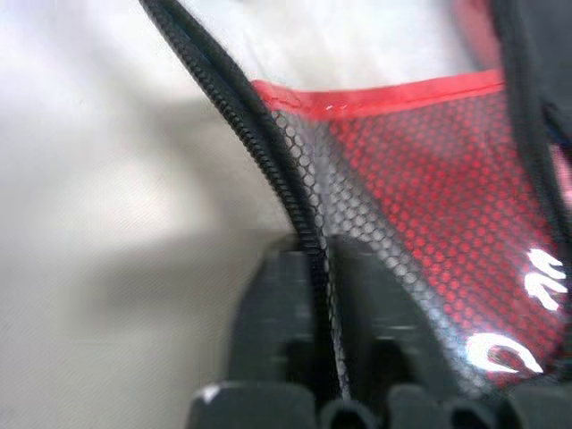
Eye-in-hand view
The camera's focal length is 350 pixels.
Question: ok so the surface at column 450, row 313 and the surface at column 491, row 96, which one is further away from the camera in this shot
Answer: I think the surface at column 491, row 96.

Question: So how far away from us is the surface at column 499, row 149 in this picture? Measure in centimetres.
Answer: Maybe 13.3 cm.

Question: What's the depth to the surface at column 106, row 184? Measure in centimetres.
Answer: That's 10.5 cm.

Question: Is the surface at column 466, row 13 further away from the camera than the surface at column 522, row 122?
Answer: Yes

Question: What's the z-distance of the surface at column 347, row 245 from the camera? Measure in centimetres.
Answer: Depth: 8.8 cm.

